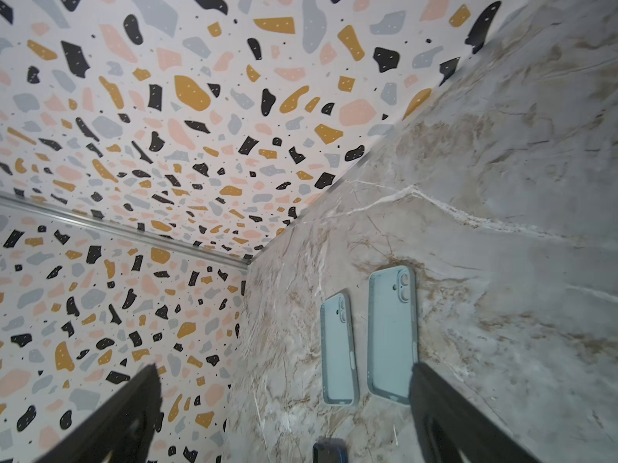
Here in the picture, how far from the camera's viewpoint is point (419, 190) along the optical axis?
0.374 metres

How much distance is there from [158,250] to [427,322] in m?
0.857

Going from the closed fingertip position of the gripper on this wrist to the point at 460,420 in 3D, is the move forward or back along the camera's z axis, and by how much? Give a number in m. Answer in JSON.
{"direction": "back", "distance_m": 0.022}

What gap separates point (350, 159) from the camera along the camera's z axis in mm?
560

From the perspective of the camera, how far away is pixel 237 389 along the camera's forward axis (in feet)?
2.378

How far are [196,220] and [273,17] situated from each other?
0.573 metres

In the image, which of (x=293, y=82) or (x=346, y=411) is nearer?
(x=346, y=411)

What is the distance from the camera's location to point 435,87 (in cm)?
42.0

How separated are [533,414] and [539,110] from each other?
254 mm

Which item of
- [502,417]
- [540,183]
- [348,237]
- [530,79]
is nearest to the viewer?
[502,417]

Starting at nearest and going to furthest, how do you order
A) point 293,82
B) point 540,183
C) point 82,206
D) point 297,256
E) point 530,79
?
point 540,183 < point 530,79 < point 293,82 < point 297,256 < point 82,206

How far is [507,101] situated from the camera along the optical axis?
306 mm

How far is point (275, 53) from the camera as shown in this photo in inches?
15.29

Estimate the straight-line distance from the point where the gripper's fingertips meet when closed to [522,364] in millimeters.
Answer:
236

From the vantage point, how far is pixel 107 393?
0.666 metres

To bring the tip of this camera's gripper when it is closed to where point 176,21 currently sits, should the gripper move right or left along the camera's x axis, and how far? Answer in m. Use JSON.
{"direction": "left", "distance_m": 0.182}

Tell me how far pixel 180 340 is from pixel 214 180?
51.4 cm

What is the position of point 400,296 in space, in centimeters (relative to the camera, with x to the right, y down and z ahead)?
(11.7, 7.9, 35.2)

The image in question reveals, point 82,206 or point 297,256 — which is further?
point 82,206

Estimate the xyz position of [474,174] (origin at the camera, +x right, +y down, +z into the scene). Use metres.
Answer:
(0.186, -0.060, 0.313)

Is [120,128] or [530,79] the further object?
[120,128]

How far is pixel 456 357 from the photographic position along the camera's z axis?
0.275 m

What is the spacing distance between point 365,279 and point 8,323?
2.959 ft

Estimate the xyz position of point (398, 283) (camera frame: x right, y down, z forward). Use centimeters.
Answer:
(11.6, 6.4, 35.8)

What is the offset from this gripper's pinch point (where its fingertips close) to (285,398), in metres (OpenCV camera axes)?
(-0.040, 0.256, 0.414)

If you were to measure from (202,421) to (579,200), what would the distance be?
0.939 m

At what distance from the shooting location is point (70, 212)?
729mm
